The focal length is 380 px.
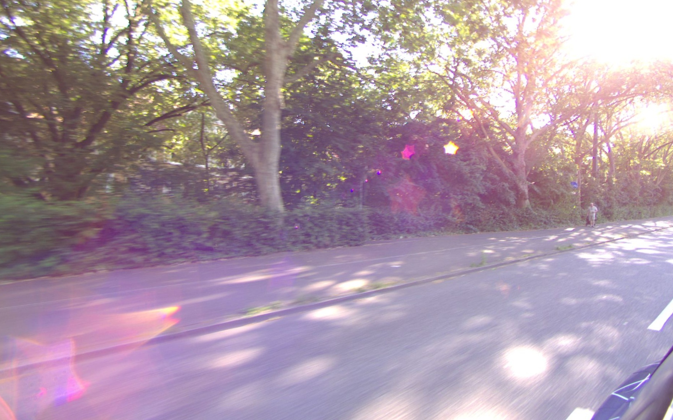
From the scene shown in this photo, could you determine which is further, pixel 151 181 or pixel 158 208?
pixel 151 181

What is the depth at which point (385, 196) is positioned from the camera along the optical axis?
19.8 m

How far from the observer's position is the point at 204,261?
348 inches

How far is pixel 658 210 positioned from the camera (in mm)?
51930

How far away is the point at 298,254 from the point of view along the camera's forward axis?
406 inches

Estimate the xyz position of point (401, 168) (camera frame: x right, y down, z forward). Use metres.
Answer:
(3.03, -1.90, 17.99)

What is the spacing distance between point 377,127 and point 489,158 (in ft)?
26.1

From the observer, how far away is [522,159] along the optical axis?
22.1 meters

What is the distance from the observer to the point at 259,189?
10.6 metres

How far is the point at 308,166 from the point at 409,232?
6.88m

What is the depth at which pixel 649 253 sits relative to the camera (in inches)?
501

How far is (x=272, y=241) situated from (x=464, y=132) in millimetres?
14744

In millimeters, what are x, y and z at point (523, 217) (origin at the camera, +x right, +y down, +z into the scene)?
(11253, 436, 23362)

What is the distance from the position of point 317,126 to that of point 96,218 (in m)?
10.2

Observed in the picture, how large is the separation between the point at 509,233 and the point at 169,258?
15915 millimetres

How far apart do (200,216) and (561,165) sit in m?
27.1

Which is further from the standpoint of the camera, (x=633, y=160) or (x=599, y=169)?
(x=633, y=160)

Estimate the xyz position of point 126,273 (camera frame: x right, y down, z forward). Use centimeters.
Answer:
(-412, 121, 728)

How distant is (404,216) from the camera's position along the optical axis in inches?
714

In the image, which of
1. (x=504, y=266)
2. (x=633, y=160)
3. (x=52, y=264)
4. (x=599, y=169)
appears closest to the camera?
(x=52, y=264)

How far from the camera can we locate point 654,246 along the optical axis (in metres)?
14.9

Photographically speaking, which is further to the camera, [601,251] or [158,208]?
[601,251]

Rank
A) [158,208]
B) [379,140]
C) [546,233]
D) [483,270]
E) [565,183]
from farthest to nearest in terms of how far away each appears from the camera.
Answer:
1. [565,183]
2. [546,233]
3. [379,140]
4. [483,270]
5. [158,208]
